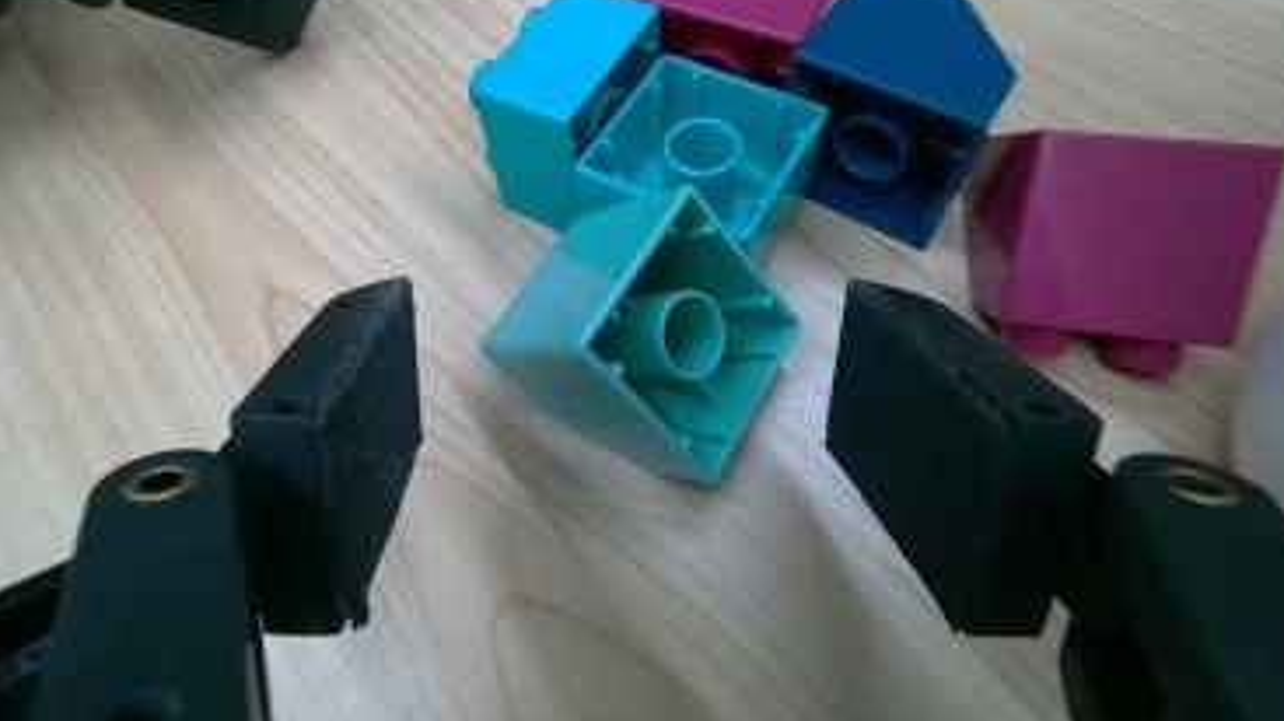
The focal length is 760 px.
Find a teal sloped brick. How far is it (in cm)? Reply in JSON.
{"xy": [642, 327], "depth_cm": 11.0}
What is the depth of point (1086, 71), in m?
0.156
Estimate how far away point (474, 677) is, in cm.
10.9
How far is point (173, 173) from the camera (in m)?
0.169
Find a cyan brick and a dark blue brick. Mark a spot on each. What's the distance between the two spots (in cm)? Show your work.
Cyan brick: at (561, 85), depth ≈ 12.5 cm
Dark blue brick: at (897, 85), depth ≈ 11.7 cm
Gap in the image plane ≈ 5.2 cm
Depth gap = 12.5 - 11.7 = 0.8 cm
Distance = √(gap in the image plane² + depth gap²) = √(5.2² + 0.8²) = 5.3 cm
